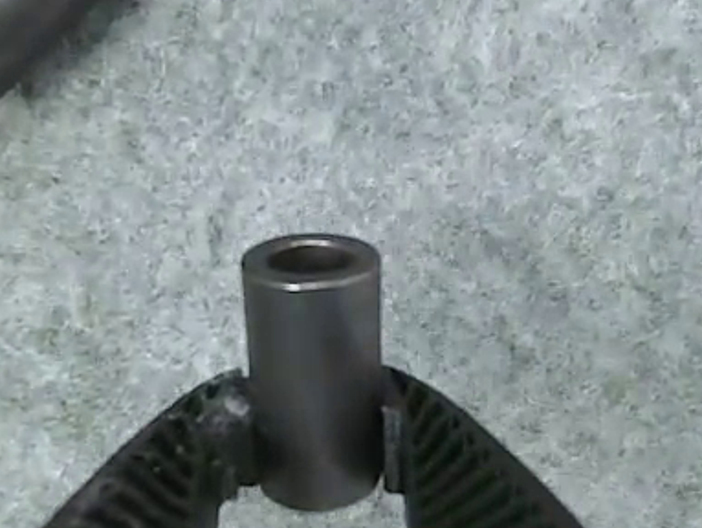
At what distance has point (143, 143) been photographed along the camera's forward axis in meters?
0.162

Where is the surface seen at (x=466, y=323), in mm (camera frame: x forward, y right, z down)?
(181, 25, 13)

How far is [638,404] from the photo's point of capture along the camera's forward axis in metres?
0.193

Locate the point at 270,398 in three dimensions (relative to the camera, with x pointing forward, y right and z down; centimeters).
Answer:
(11.3, -1.1, 1.8)

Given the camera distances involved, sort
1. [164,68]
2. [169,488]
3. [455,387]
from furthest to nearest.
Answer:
[455,387]
[164,68]
[169,488]

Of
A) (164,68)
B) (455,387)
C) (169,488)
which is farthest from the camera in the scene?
(455,387)

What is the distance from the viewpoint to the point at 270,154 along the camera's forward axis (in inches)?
6.53

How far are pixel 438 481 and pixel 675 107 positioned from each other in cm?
11.1

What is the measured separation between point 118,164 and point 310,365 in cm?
7.3

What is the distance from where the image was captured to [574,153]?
6.92 inches

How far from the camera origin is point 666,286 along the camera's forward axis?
0.187 meters

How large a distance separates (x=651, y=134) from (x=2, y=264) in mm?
135

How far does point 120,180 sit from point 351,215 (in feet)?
0.151

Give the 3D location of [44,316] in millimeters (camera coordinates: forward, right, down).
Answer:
(167, -61, 10)

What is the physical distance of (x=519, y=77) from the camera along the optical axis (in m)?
0.170

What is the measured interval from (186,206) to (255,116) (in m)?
0.022

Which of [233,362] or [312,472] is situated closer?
[312,472]

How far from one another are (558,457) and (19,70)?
0.459 ft

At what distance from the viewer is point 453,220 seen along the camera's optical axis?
0.175m

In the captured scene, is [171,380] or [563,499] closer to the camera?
[171,380]

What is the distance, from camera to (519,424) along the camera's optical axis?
0.189m

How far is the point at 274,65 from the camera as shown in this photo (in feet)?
0.531

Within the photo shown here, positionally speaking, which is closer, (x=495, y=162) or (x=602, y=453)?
(x=495, y=162)
